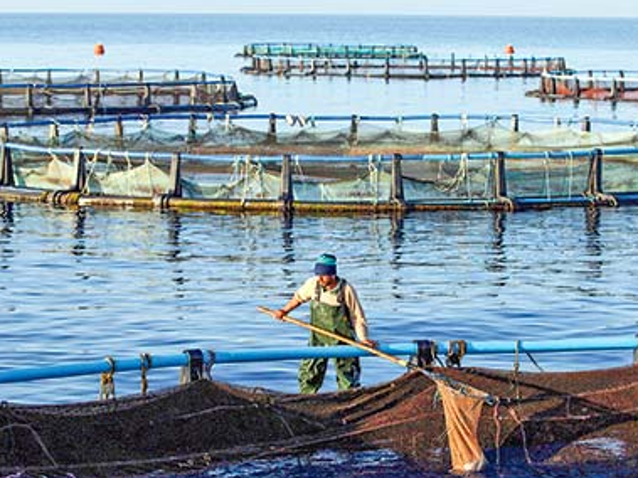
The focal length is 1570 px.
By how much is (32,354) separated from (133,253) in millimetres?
9074

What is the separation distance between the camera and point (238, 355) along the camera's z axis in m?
13.7

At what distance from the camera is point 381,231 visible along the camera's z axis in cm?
3315

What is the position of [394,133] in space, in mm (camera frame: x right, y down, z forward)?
(2035, -2827, 42218)

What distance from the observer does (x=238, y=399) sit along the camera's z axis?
1360 cm

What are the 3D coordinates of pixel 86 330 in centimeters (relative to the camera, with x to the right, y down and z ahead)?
(-345, 136, 2335)

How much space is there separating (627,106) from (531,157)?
44351mm

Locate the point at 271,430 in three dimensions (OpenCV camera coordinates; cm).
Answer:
(-41, 167, 1375)

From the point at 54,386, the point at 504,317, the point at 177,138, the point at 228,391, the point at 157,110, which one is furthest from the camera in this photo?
the point at 157,110

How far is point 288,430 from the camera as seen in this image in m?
13.8

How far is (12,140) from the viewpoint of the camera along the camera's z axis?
3847 cm

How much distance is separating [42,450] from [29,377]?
0.60m

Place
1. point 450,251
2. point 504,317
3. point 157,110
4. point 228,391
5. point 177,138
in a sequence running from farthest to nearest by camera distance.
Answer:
point 157,110, point 177,138, point 450,251, point 504,317, point 228,391

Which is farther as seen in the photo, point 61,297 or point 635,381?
point 61,297

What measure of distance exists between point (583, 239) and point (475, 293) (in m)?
6.40

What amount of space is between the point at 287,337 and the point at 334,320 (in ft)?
26.3

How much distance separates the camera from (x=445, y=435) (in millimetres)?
14079

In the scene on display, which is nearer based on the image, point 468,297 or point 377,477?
point 377,477

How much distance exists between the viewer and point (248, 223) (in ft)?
113

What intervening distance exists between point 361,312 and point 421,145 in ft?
88.4

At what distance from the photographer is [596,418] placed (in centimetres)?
1417

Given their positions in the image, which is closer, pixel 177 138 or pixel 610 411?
pixel 610 411

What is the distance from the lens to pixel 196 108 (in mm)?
65999
